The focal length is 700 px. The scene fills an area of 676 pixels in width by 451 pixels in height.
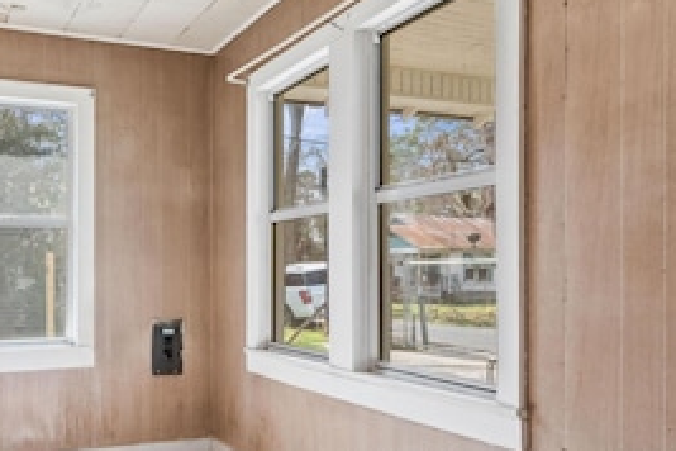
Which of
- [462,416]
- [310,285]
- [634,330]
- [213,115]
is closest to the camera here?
[634,330]

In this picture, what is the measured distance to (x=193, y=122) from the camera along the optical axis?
4.54m

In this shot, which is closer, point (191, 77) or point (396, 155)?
point (396, 155)

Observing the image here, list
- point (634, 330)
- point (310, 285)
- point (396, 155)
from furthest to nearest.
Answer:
point (310, 285) > point (396, 155) > point (634, 330)

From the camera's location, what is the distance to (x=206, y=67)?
4.63 m

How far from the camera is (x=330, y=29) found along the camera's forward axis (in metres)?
3.32

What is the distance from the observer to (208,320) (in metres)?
4.48

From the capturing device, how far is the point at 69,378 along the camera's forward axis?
3.98m

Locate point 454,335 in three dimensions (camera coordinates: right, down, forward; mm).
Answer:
(416, 425, 2726)

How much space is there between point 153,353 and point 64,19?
208 cm

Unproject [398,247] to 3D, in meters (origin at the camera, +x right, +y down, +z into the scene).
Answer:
(0.23, 0.10, 3.07)

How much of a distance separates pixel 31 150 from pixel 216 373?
1.82 meters

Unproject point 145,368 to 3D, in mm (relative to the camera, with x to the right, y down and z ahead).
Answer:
(-1239, 912, 4240)

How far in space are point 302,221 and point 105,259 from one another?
1316mm

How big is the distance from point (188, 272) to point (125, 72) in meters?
1.33

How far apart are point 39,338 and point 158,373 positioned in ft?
2.55

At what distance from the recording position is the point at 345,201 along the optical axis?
3175 millimetres

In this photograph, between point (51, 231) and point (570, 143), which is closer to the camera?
point (570, 143)

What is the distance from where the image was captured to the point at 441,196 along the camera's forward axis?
2.80 metres

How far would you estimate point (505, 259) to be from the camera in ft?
7.80

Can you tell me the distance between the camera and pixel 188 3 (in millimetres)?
3812

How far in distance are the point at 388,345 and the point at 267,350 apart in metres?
1.01
